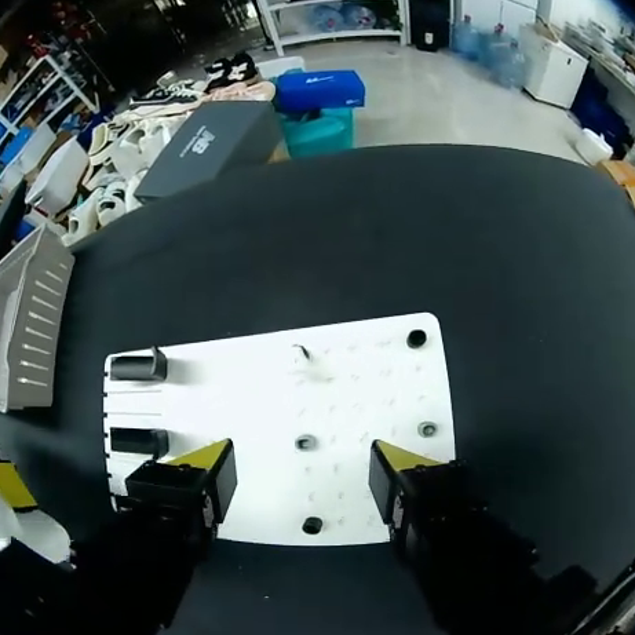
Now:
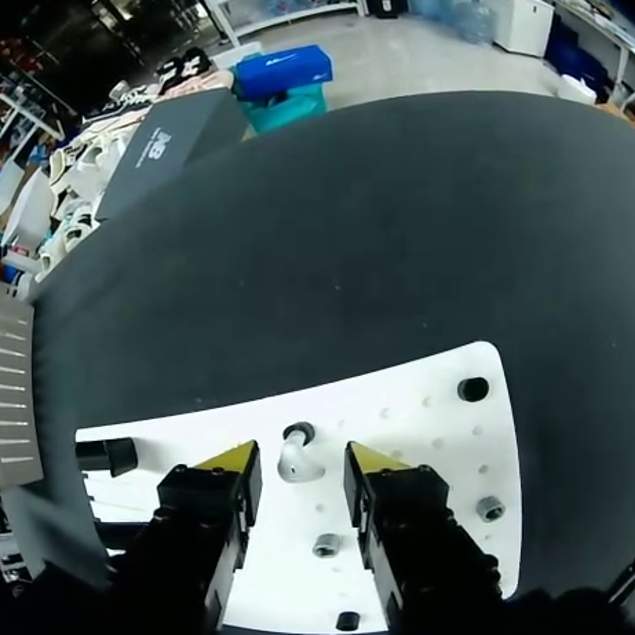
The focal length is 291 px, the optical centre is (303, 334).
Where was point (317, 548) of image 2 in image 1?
[298, 441]
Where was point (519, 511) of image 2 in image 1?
[452, 443]
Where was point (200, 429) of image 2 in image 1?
[224, 350]
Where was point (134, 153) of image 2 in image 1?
[178, 144]
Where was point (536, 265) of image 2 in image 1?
[478, 271]
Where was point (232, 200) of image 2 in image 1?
[270, 201]
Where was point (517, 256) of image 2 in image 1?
[463, 264]
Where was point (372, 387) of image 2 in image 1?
[348, 330]
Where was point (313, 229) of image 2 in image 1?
[324, 229]
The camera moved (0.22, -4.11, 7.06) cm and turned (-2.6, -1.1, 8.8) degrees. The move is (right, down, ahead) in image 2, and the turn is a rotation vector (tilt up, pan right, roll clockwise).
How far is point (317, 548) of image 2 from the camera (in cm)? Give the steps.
Match in image 1: (298, 441)
Lens distortion: too large to triangulate
Depth by eye ≈ 11.0 cm
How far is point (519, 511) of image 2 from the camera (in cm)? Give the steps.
Match in image 1: (452, 443)
Lens distortion: too large to triangulate
Depth by eye ≈ 9.5 cm
